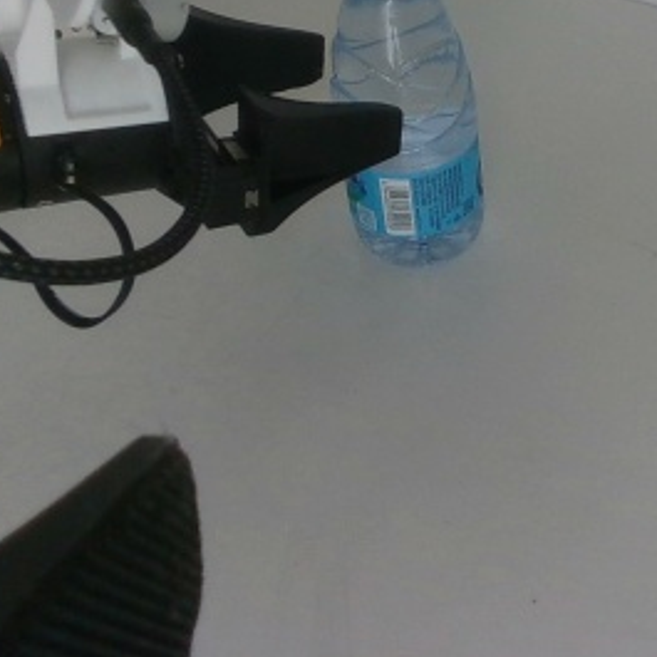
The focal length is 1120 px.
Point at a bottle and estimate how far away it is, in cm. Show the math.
Position in the image: (397, 60)
Edges: (335, 98), (470, 78)
Apparent size = √((470 − 335)² + (98 − 78)²) = 136 px
Physical size ≈ 6.0 cm
Distance = focal length × physical size / apparent size = 1120 × 6.0 / 136 = 49.4 cm
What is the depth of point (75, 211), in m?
0.598
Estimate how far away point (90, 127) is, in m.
0.384
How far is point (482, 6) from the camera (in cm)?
73.9
